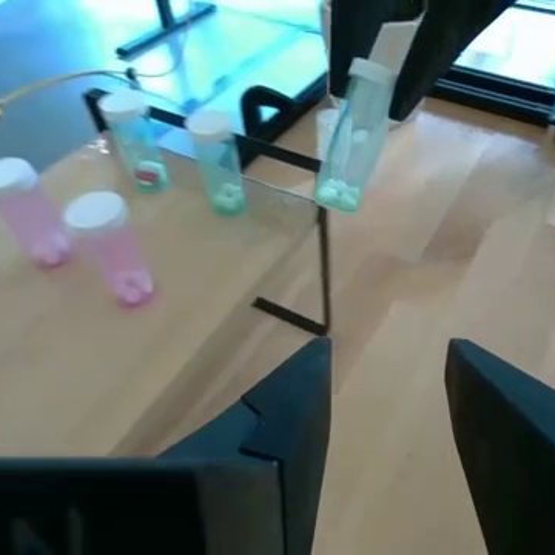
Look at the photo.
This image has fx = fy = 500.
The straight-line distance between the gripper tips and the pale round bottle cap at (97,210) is nineteen centimetres.
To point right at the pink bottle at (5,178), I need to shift nineteen centimetres left and two centimetres up.
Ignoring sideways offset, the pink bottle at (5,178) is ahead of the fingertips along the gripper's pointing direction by seventeen centimetres.
